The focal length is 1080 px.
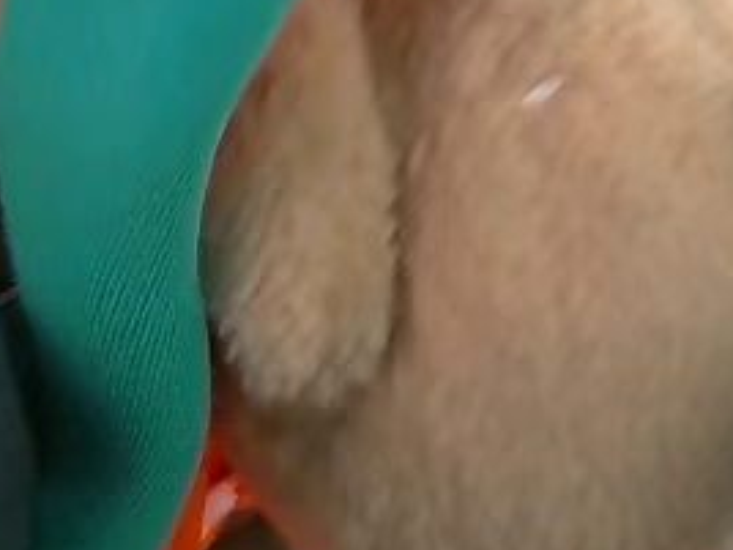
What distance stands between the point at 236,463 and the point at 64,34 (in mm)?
41

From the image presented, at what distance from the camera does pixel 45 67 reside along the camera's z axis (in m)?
0.074

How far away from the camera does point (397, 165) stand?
87 millimetres

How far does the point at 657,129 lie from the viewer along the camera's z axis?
8.8cm

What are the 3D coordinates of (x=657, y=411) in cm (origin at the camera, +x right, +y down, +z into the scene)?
(2.4, 1.1, 8.9)

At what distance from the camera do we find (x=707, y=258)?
8.7 cm

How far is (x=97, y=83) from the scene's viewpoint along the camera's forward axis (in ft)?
0.240

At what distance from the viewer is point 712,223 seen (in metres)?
0.088

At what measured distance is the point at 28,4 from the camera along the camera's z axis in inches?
2.91

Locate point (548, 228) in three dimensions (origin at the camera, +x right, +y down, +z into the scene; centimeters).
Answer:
(1.4, -0.4, 8.6)

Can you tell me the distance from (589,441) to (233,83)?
0.132 feet

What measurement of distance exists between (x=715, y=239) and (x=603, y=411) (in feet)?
0.055

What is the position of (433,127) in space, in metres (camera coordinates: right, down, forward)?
(0.005, -0.012, 0.086)

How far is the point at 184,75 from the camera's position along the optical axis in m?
0.074

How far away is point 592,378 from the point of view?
0.285 feet

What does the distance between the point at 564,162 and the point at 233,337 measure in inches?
1.17

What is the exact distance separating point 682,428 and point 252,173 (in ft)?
0.134
